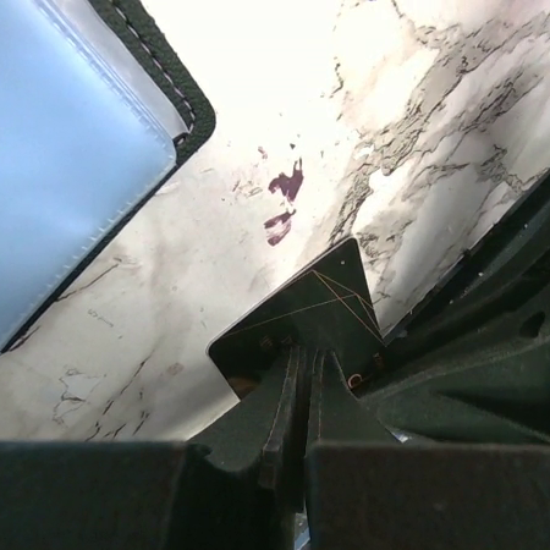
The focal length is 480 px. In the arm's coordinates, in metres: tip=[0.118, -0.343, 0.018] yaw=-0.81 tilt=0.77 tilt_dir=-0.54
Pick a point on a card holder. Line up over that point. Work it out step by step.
Card holder: at (70, 109)
Where the gripper would land: (294, 348)
Offset right in the picture ~ -0.045 m
Offset up in the picture ~ 0.087 m
Picture right, in the arm's axes = (cos(yaw), sin(yaw)) = (cos(-0.81), sin(-0.81)) = (0.689, -0.724)
Picture up, in the arm's axes = (-sin(yaw), cos(yaw)) = (0.724, 0.689)
Move = offset right * picture right + offset up * picture up = -0.045 * (0.689, -0.724) + 0.087 * (0.724, 0.689) = (0.032, 0.093) m
Target = tip + move = (0.118, -0.343) + (0.032, 0.093) = (0.150, -0.250) m
Length of the move = sqrt(0.032**2 + 0.093**2) = 0.098 m
Lined up before the move (within 0.02 m)? 0.098 >= 0.02, so no
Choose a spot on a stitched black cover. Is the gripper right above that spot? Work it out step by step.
Stitched black cover: at (172, 70)
Where the gripper would land: (294, 348)
Offset right in the picture ~ -0.026 m
Offset up in the picture ~ 0.088 m
Picture right, in the arm's axes = (cos(yaw), sin(yaw)) = (cos(-0.81), sin(-0.81)) = (0.689, -0.724)
Picture up, in the arm's axes = (-sin(yaw), cos(yaw)) = (0.724, 0.689)
Move = offset right * picture right + offset up * picture up = -0.026 * (0.689, -0.724) + 0.088 * (0.724, 0.689) = (0.046, 0.079) m
Target = tip + move = (0.118, -0.343) + (0.046, 0.079) = (0.164, -0.264) m
Length of the move = sqrt(0.046**2 + 0.079**2) = 0.091 m
Lined up (within 0.02 m)? 0.091 >= 0.02, so no
